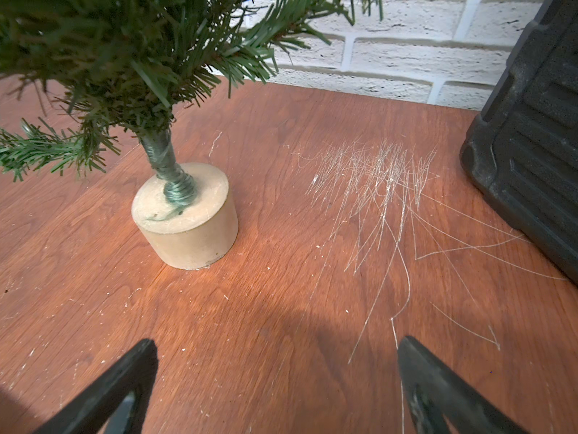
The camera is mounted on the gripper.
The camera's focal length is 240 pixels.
Is the separation between the surface at [173, 196] and the camera under 0.1 m?
no
How far into the scene is the surface at [246, 55], counting from the camera?
about 0.115 m
How far off is the surface at [45, 55] from whoever took this picture?
about 0.066 m
Say the depth of the surface at [58, 401].
about 0.150 m
Distance between the surface at [246, 55] and the surface at [88, 298] please
about 0.211 m
distance from the surface at [58, 401] to the surface at [173, 196]?
about 0.141 m
Tell me the distance between the surface at [45, 55] and the surface at [180, 52].
about 0.047 m
The surface at [180, 52] — depth?
about 0.101 m
